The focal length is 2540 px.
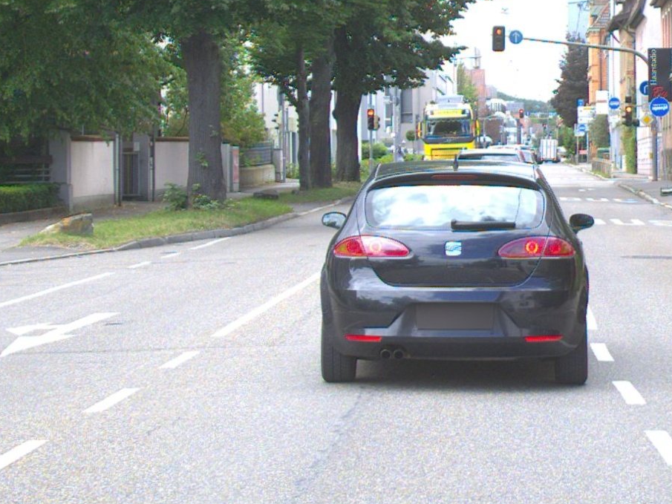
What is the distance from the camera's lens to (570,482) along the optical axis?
1178 cm

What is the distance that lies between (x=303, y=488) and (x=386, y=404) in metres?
4.09

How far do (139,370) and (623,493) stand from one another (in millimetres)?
7609

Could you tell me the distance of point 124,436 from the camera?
13.9 m

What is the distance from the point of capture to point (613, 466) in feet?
40.7

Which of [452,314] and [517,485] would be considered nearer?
[517,485]

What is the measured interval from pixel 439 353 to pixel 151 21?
122ft

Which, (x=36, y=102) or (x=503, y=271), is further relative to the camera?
(x=36, y=102)

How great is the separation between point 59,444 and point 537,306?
328cm

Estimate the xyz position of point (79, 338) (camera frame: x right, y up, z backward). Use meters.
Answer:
(-2.23, -0.74, -22.27)

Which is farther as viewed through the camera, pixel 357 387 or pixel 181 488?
pixel 357 387

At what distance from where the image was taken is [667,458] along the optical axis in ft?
41.5

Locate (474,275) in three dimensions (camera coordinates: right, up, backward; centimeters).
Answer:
(84, -14, -1538)

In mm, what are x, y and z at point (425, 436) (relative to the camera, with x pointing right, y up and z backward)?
(480, -980, -13587)

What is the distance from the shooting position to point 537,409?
15251 mm

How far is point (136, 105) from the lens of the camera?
189 feet

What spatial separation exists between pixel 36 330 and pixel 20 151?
113 ft

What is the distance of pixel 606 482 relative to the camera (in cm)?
1175

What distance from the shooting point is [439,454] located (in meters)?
12.7

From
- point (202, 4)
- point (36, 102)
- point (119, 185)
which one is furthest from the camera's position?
point (119, 185)

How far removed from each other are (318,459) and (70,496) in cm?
161

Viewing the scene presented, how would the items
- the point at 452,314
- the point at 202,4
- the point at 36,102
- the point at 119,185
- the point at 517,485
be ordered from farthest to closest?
the point at 119,185 → the point at 36,102 → the point at 202,4 → the point at 452,314 → the point at 517,485

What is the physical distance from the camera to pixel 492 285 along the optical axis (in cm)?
1536
